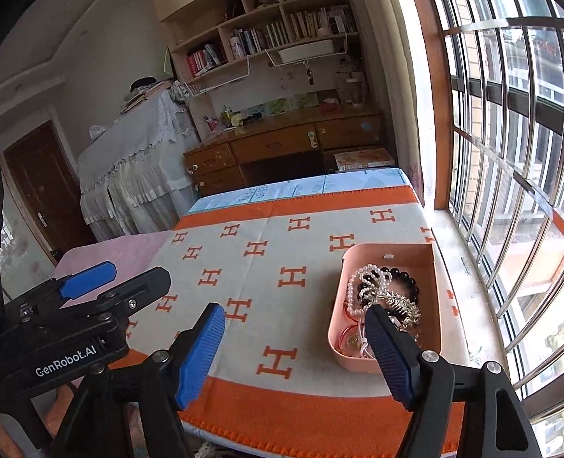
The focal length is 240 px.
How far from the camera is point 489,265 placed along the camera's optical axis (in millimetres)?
577

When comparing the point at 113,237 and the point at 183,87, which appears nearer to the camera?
the point at 183,87

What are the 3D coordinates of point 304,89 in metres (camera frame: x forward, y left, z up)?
(1.511, -0.152, 1.015)

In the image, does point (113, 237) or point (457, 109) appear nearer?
point (457, 109)

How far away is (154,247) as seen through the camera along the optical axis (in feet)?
2.979

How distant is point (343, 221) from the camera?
0.475m

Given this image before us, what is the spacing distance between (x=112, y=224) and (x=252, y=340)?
7.006 ft

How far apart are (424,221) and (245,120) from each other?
151.8 cm

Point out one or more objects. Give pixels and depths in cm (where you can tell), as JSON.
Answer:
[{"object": "pink open box", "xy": [435, 293], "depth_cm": 24.1}, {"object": "barred window", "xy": [525, 175]}, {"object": "black bead bracelet", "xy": [403, 275]}]

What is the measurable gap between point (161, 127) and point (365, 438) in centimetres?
176.9

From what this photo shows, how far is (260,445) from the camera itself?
183mm

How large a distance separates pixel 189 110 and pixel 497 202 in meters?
1.797

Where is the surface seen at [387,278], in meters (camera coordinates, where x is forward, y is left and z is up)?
(0.312, -0.150, -0.069)

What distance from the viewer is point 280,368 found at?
26.6 cm

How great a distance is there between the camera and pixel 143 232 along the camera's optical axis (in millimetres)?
1677

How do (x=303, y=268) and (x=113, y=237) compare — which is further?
(x=113, y=237)

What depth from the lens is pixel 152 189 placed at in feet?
4.915

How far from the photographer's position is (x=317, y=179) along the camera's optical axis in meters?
0.668
